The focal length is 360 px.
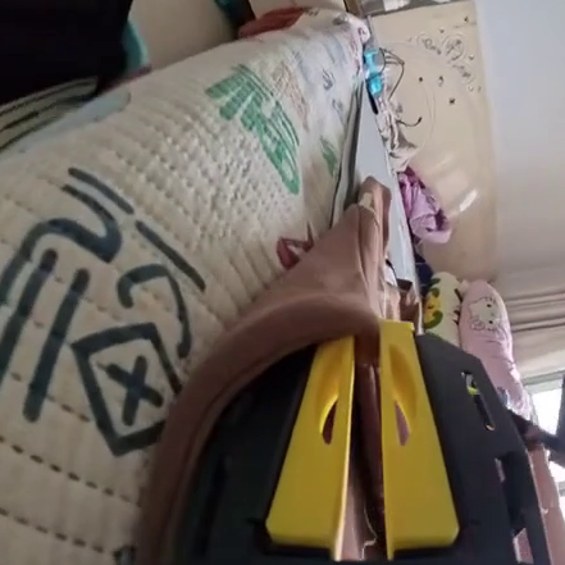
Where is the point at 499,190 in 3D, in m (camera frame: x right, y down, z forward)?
(1.484, -0.687, 2.182)

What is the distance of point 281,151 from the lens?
0.855ft

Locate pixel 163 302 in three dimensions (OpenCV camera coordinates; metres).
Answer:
(-0.041, 0.006, 0.122)

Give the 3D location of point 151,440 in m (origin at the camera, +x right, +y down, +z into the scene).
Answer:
(-0.040, 0.045, 0.098)

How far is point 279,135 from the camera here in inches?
10.89

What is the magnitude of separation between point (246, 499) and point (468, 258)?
2852mm

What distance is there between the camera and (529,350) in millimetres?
1959

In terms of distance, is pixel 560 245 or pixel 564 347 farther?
pixel 560 245

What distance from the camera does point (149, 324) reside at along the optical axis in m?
0.11

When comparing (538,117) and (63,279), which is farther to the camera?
(538,117)

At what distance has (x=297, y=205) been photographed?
0.27 meters

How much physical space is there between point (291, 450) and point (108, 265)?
7.8 centimetres

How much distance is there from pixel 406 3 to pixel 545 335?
2.20 metres

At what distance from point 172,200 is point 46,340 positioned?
0.257 ft

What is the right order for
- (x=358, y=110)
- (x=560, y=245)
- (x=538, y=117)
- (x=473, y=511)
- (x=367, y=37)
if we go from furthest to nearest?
(x=560, y=245)
(x=538, y=117)
(x=367, y=37)
(x=358, y=110)
(x=473, y=511)

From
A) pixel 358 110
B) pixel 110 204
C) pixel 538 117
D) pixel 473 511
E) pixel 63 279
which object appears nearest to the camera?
pixel 473 511

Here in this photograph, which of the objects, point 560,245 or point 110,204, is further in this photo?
point 560,245

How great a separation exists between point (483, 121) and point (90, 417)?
2.40 metres

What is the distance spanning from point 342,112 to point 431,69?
5.000ft

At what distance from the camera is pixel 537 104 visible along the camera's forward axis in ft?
5.63

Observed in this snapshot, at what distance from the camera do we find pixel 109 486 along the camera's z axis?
80 millimetres

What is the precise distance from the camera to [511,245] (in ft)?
7.96

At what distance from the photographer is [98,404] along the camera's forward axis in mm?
89
